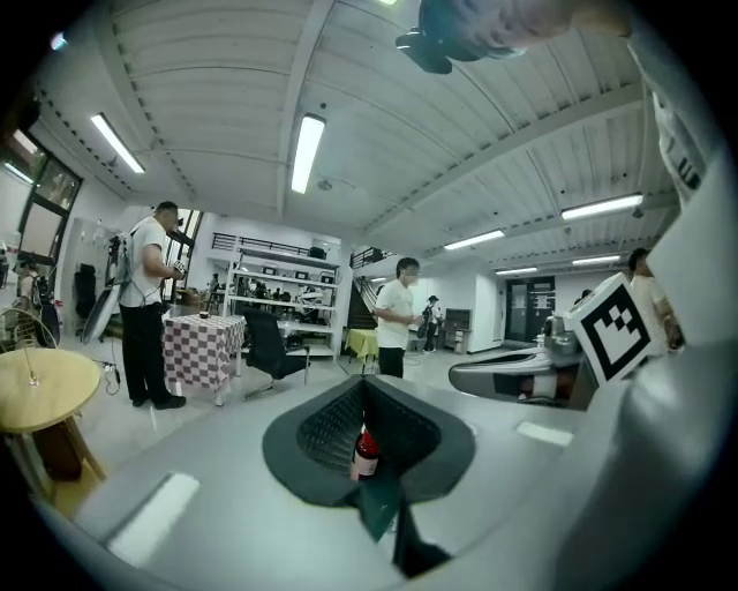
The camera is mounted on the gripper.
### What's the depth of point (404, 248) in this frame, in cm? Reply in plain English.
The estimated depth of point (404, 248) from the camera is 456.4 cm.

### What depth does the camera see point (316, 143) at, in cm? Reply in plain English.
The distance from the camera to point (316, 143) is 144.0 cm.

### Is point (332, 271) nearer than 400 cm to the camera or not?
yes

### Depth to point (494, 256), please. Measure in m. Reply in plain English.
From the viewpoint of this photo, point (494, 256) is 4.412 m away.

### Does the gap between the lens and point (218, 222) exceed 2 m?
yes

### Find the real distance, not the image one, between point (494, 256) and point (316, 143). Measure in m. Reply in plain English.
The vector from point (494, 256) to point (316, 143) has a length of 5.186 m.

